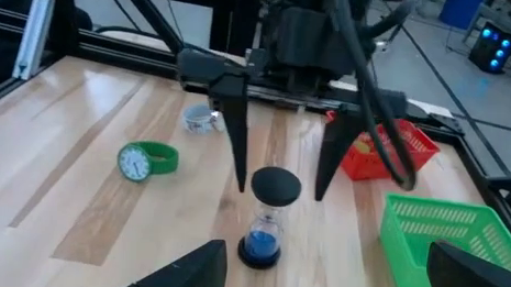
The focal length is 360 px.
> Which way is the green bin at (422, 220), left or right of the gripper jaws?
Right, as far as I can tell.
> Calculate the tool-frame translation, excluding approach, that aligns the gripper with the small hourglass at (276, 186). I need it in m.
Shift 0.028 metres left and 0.049 metres down.
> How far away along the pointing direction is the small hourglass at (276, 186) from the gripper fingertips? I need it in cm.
Still 20.6 centimetres.
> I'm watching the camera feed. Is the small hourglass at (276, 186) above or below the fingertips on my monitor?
The small hourglass at (276, 186) appears above the fingertips in the image.
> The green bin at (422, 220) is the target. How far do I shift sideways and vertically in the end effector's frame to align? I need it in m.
It's 0.150 metres right and 0.133 metres down.
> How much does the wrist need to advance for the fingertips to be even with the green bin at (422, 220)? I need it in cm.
Roughly 31.6 centimetres.
